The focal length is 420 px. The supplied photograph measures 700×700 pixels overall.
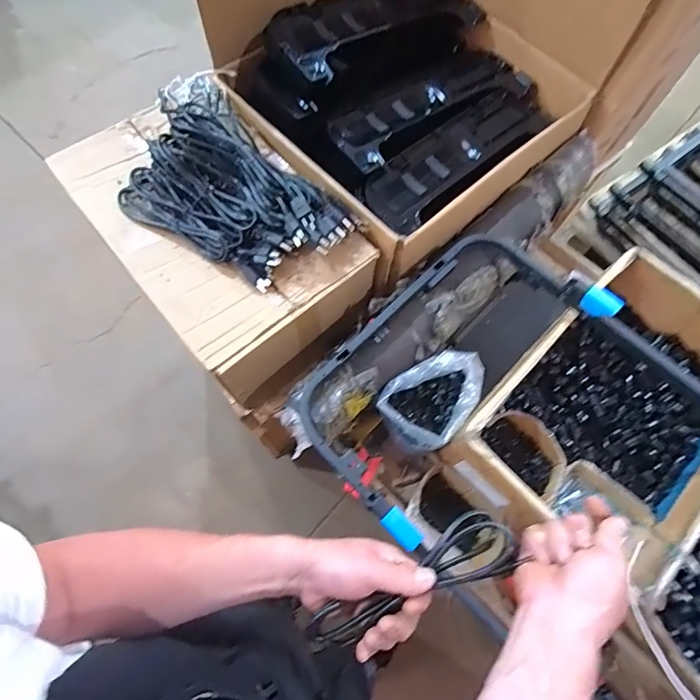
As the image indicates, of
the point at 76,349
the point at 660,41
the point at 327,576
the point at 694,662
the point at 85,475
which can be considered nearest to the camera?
the point at 327,576

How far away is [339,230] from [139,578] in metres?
0.52

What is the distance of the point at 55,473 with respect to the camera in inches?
55.49

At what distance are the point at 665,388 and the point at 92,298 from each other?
2.10 metres

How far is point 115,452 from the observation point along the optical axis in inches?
57.32

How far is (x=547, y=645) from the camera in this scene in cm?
35.0

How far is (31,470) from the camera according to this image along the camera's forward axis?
142.1 centimetres

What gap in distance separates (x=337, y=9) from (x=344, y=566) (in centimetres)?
96.8

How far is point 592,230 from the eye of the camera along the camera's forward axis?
5.966 feet

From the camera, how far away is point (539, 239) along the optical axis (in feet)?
2.77

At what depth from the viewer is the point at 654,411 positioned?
0.82 meters

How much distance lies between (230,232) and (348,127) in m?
0.34

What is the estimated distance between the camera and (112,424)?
60.11 inches

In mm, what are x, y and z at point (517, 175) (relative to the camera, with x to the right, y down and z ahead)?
(336, -350, 843)

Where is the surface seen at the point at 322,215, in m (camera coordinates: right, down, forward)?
(-0.044, -0.217, 0.676)

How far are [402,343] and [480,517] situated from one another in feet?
1.10

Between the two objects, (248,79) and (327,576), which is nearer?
(327,576)

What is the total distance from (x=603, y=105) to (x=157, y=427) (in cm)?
158.3

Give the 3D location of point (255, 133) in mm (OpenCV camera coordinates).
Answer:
(-179, -411, 798)

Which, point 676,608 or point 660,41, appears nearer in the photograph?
point 676,608

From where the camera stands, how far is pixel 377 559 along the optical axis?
430mm

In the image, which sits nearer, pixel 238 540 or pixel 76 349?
pixel 238 540

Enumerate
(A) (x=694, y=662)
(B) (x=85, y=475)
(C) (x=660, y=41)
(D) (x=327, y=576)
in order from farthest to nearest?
(B) (x=85, y=475) > (C) (x=660, y=41) > (A) (x=694, y=662) > (D) (x=327, y=576)
